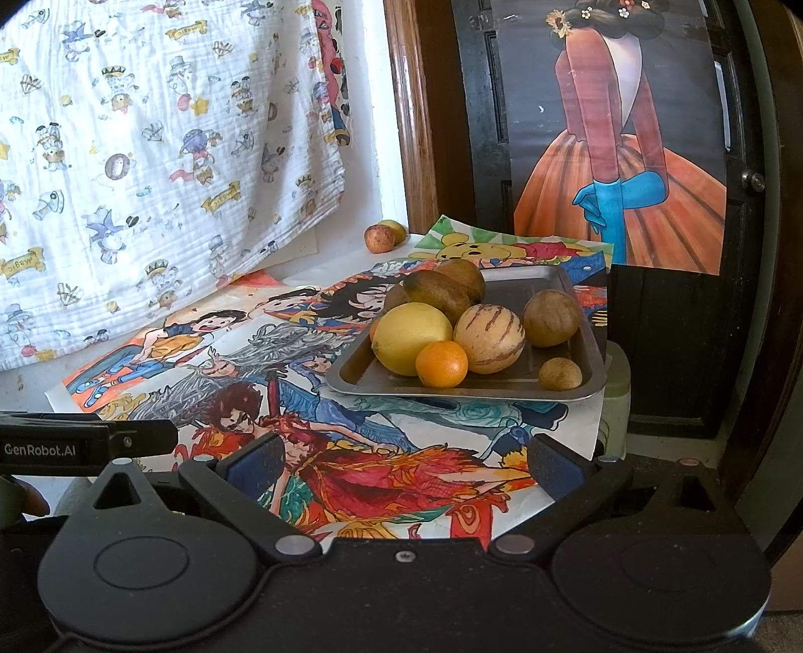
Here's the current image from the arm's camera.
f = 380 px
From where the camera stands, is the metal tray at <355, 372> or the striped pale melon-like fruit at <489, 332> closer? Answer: the striped pale melon-like fruit
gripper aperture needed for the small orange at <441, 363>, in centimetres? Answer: 3.4 cm
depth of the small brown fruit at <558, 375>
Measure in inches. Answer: 8.8 in
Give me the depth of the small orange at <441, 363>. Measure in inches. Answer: 9.5 in
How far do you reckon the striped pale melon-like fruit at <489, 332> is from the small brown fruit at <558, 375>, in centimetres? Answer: 5.6 cm
